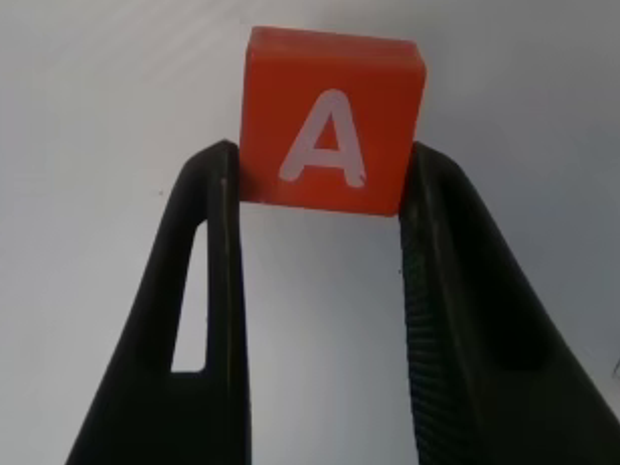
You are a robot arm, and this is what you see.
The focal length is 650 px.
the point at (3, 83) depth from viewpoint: 17.5 cm.
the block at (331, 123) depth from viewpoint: 11.3 cm.
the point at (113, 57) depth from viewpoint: 17.1 cm.
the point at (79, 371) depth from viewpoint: 22.6 cm.
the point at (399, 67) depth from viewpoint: 10.9 cm.
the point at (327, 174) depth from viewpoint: 11.7 cm.
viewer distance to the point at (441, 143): 18.2 cm.
